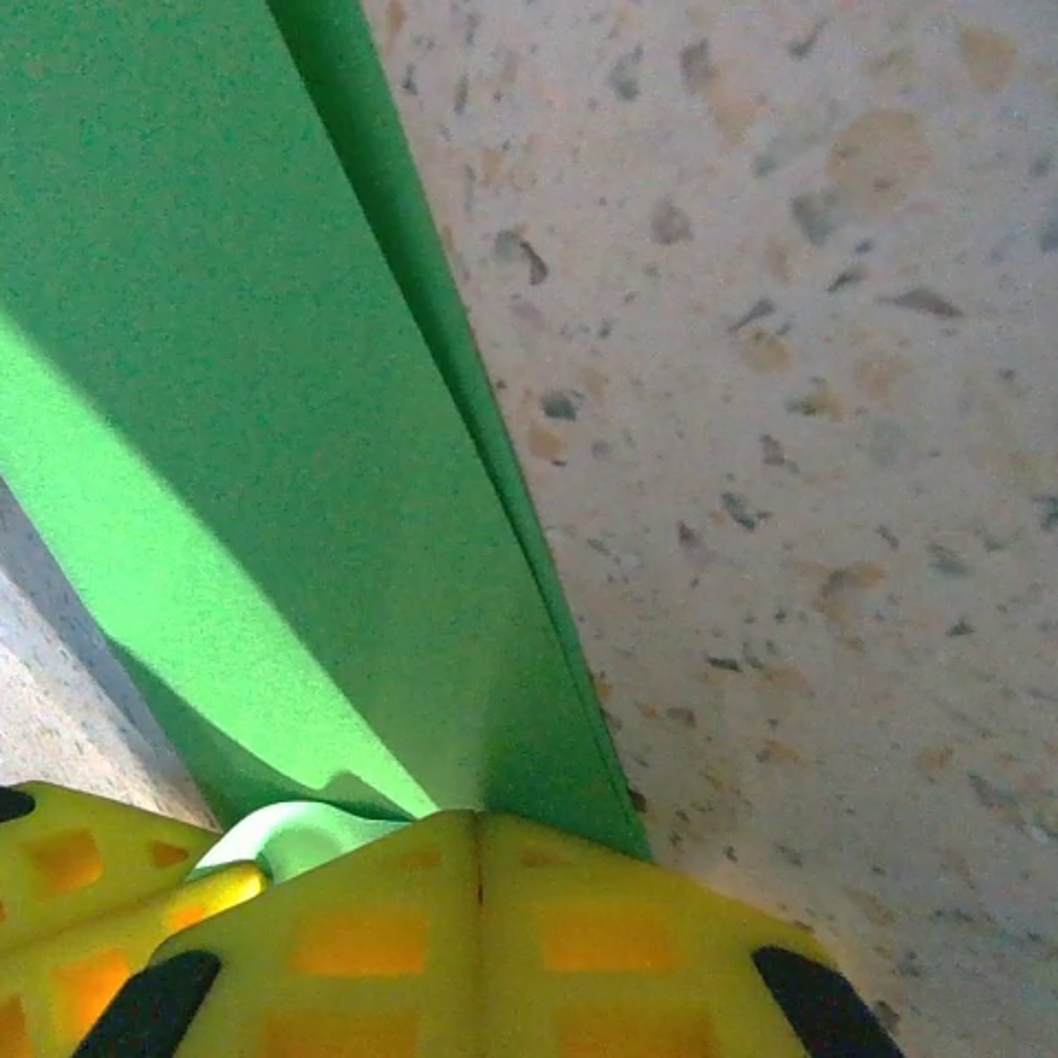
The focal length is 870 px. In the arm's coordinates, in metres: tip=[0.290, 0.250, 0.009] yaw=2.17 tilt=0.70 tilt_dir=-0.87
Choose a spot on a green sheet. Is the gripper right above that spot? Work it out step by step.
Green sheet: at (98, 199)
Spot straight below the gripper: (490, 851)
Offset right in the picture ~ -0.048 m
Offset up in the picture ~ 0.063 m
Picture right, in the arm's axes = (cos(yaw), sin(yaw)) = (cos(2.17), sin(2.17)) = (-0.564, 0.826)
Picture up, in the arm's axes = (-sin(yaw), cos(yaw)) = (-0.826, -0.564)
Move = offset right * picture right + offset up * picture up = -0.048 * (-0.564, 0.826) + 0.063 * (-0.826, -0.564) = (-0.025, -0.075) m
New position = tip + move = (0.290, 0.250) + (-0.025, -0.075) = (0.265, 0.175) m
Length of the move = sqrt((-0.025)**2 + (-0.075)**2) = 0.079 m
Lined up (within 0.02 m)? 0.079 >= 0.02, so no
